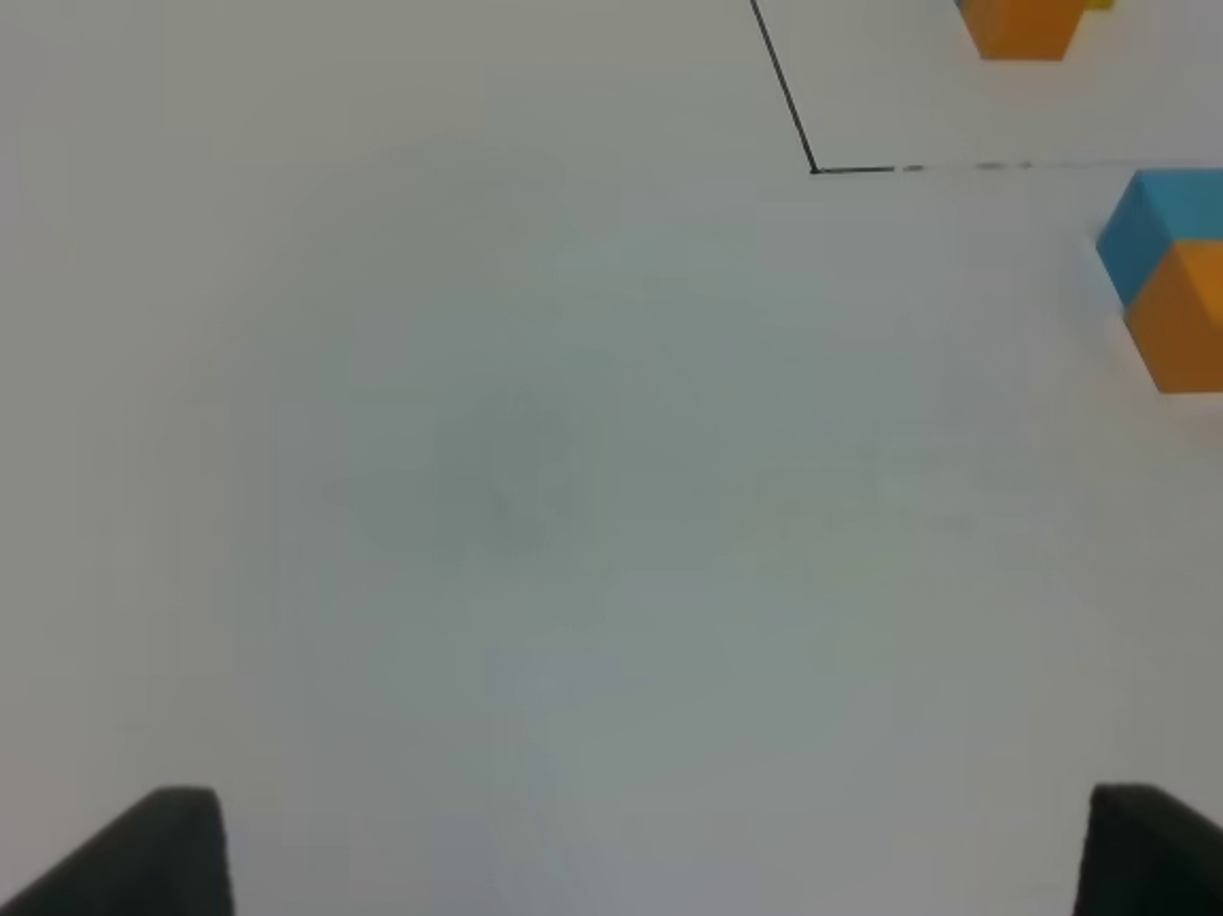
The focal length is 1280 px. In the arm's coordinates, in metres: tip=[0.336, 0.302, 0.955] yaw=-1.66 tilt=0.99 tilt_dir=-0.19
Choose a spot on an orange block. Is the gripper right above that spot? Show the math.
Orange block: at (1211, 321)
Spot straight below the gripper: below the image
Gap right in the image: about 0.228 m
Gap up in the image: about 0.256 m
Image right, in the arm's axes = (cos(yaw), sin(yaw)) = (cos(-1.66), sin(-1.66)) = (-0.089, -0.996)
Image up, in the arm's axes = (-sin(yaw), cos(yaw)) = (0.996, -0.089)
Move = gap right * image right + gap up * image up = 0.228 * (-0.089, -0.996) + 0.256 * (0.996, -0.089) = (0.235, -0.250) m
Target = tip + move = (0.336, 0.302) + (0.235, -0.250) = (0.571, 0.052) m
Length of the move = sqrt(0.235^2 + (-0.250)^2) = 0.343 m
Lined up (within 0.02 m)? 0.343 >= 0.02, so no
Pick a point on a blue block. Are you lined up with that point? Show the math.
Blue block: at (1194, 204)
Spot straight below the gripper: below the image
Gap right in the image: about 0.234 m
Gap up in the image: about 0.311 m
Image right, in the arm's axes = (cos(yaw), sin(yaw)) = (cos(-1.66), sin(-1.66)) = (-0.089, -0.996)
Image up, in the arm's axes = (-sin(yaw), cos(yaw)) = (0.996, -0.089)
Move = gap right * image right + gap up * image up = 0.234 * (-0.089, -0.996) + 0.311 * (0.996, -0.089) = (0.289, -0.261) m
Target = tip + move = (0.336, 0.302) + (0.289, -0.261) = (0.625, 0.041) m
Length of the move = sqrt(0.289^2 + (-0.261)^2) = 0.389 m
Lined up (within 0.02 m)? 0.389 >= 0.02, so no
